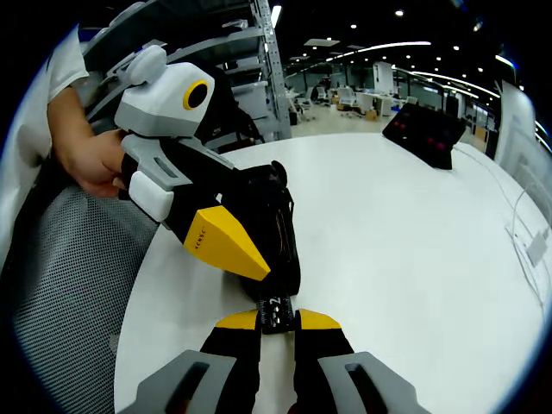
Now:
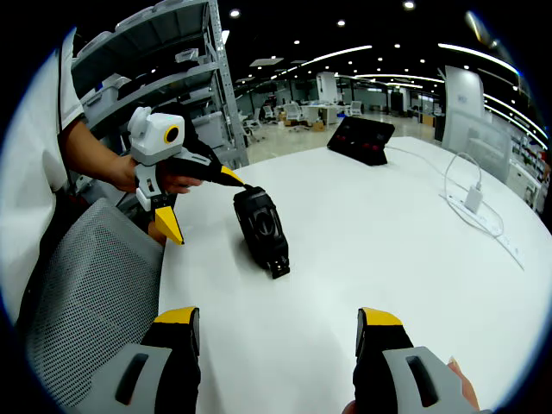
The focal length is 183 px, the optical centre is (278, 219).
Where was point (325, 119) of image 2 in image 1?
[379, 109]
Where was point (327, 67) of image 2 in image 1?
[384, 57]
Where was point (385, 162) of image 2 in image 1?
[449, 167]
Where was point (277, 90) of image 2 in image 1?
[332, 74]
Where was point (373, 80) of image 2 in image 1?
[430, 79]
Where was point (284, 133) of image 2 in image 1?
[335, 116]
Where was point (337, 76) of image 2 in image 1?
[394, 68]
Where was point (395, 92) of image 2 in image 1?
[451, 96]
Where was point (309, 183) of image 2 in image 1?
[356, 173]
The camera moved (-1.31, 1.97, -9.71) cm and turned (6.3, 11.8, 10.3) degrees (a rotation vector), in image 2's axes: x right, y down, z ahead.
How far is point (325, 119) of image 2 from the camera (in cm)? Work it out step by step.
Match in image 1: (379, 109)
Lens distortion: too large to triangulate
Estimated depth ≈ 360.5 cm
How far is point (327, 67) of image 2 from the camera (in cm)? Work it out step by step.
Match in image 1: (384, 57)
Lens distortion: too large to triangulate
Estimated depth ≈ 412.9 cm
